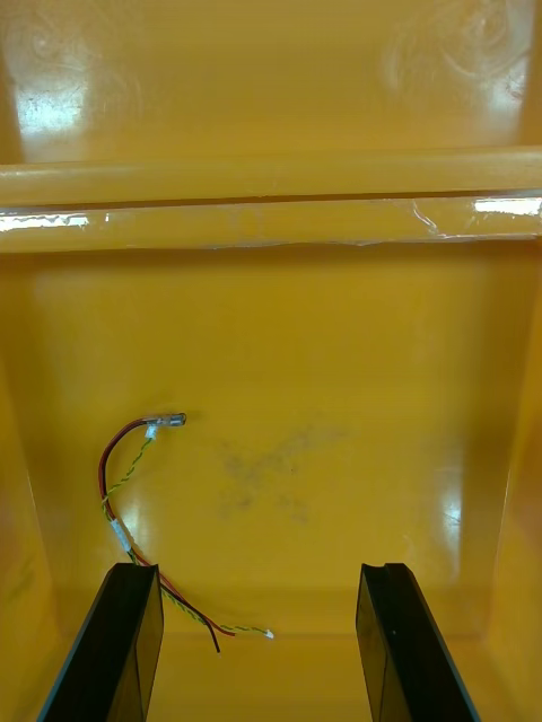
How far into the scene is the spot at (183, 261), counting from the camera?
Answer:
24 cm
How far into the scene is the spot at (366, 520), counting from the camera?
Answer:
28 cm
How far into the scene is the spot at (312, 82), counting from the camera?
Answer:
21 cm
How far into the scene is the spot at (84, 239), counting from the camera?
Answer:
17 cm
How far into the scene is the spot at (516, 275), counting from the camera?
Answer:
24 cm
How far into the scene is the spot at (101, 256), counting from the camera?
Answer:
24 cm
